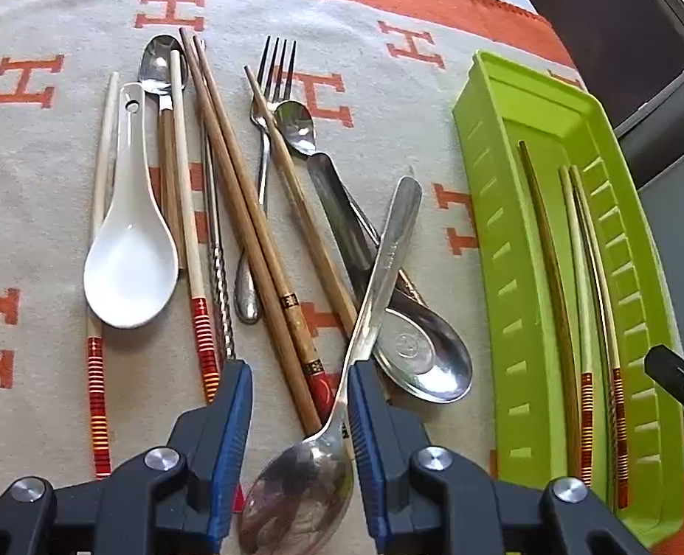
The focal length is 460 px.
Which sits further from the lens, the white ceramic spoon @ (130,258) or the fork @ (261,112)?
the fork
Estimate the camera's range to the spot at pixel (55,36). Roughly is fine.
~21 centimetres
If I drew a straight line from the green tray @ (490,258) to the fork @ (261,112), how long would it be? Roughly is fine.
~15 centimetres
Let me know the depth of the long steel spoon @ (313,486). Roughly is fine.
~16 centimetres
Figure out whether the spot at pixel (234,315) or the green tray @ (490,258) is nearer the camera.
the spot at pixel (234,315)
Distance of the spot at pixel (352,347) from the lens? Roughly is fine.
~19 centimetres
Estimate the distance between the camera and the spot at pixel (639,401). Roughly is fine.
~22 centimetres
